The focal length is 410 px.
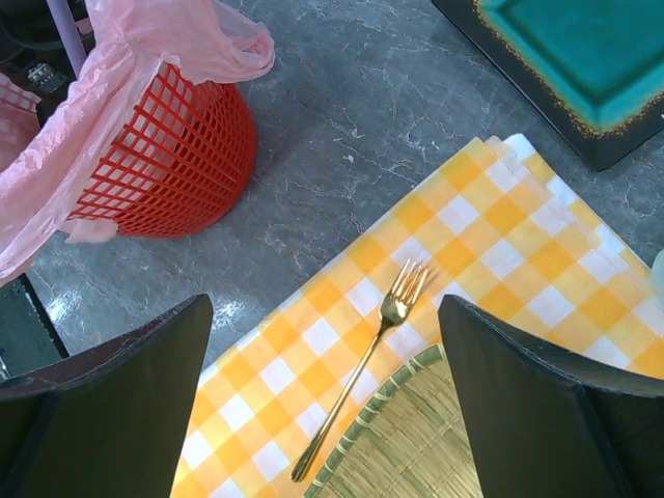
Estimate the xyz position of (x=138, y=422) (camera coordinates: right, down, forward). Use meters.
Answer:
(-0.045, 0.040, 0.094)

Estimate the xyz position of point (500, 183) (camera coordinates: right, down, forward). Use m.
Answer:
(0.140, -0.055, 0.331)

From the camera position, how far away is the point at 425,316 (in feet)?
1.10

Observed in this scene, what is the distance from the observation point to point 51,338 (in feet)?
1.40

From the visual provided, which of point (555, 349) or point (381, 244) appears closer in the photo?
point (555, 349)

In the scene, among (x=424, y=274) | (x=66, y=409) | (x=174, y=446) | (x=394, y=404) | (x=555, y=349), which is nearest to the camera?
(x=66, y=409)

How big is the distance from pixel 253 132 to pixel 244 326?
18.4 cm

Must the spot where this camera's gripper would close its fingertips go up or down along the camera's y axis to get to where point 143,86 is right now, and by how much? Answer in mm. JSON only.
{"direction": "up", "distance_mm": 99}

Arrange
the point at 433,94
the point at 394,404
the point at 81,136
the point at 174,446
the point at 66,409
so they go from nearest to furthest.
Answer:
the point at 66,409 < the point at 174,446 < the point at 81,136 < the point at 394,404 < the point at 433,94

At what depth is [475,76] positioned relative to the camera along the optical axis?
358mm

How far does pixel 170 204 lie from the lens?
0.32m

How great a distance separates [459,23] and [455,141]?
10.1 centimetres

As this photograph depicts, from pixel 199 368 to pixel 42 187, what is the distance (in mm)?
130

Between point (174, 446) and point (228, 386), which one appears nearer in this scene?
point (174, 446)

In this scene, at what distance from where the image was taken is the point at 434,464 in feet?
1.02

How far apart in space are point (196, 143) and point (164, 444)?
0.23 meters

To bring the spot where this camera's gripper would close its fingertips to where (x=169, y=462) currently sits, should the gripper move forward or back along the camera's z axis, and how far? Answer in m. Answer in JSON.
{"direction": "back", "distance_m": 0.037}

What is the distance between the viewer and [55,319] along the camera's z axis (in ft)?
1.41

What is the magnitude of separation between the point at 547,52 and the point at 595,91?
5.1 cm

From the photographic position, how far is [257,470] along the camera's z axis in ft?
1.15

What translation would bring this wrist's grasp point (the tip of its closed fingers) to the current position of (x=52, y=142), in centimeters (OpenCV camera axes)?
(-12.5, -7.0, 3.5)

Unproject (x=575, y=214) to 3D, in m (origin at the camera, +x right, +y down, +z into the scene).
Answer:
(0.194, -0.028, 0.319)

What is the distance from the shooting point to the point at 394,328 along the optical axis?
34.0 cm

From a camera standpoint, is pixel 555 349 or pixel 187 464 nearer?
pixel 555 349

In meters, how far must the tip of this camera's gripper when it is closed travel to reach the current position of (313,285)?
0.21

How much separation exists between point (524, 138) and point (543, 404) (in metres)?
0.30

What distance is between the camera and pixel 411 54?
37.6cm
